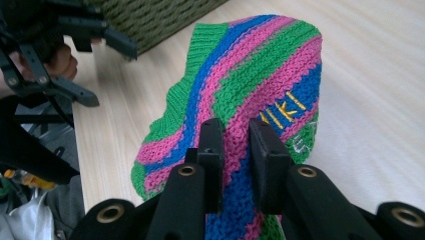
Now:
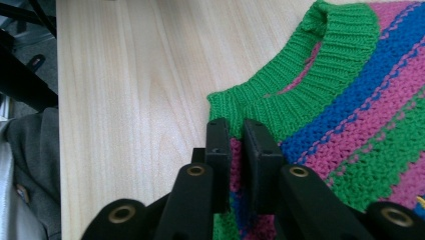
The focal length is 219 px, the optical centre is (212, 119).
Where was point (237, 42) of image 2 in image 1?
[165, 106]
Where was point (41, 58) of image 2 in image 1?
[61, 149]
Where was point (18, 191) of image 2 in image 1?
[58, 235]
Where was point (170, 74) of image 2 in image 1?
[134, 130]
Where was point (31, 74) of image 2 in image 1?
[58, 158]
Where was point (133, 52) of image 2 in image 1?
[114, 124]
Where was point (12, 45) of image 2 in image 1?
[38, 145]
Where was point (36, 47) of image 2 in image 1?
[56, 141]
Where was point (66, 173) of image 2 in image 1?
[86, 196]
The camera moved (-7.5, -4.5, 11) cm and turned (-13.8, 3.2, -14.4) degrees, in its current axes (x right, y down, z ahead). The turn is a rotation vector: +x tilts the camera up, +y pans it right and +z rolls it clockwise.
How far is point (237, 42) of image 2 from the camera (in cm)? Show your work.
Match in image 1: (165, 106)
Lens distortion: small
Corrected for the turn = (165, 106) rotated by (13.8, -3.2, 14.4) degrees = (161, 37)
Shift in x = 161 - 237 = -76 px
Pixels from centre = 161 - 212 = -51 px
Depth = (focal length · move right - pixels from centre · move ahead) / shift = (219 · (-7.5) - (-51) · 11) / (-76) = (-1642.5 - (-561)) / (-76) = -1081.5 / (-76) = 14.2 cm
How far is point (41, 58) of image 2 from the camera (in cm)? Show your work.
Match in image 1: (61, 149)
Lens distortion: small
Corrected for the turn = (61, 149) rotated by (13.8, -3.2, 14.4) degrees = (43, 54)
Shift in y = 54 - 58 = -4 px, too small to triangulate
Depth ≈ 104.2 cm
